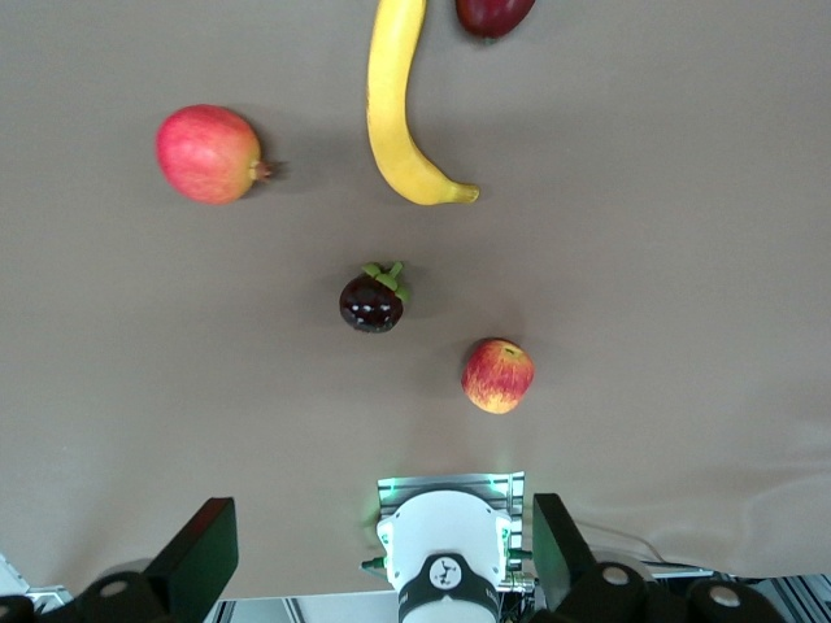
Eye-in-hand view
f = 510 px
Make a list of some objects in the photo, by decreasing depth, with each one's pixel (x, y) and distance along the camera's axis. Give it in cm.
- red yellow apple: [496, 377], 50.4 cm
- red pomegranate: [208, 153], 38.1 cm
- yellow banana: [397, 25], 36.3 cm

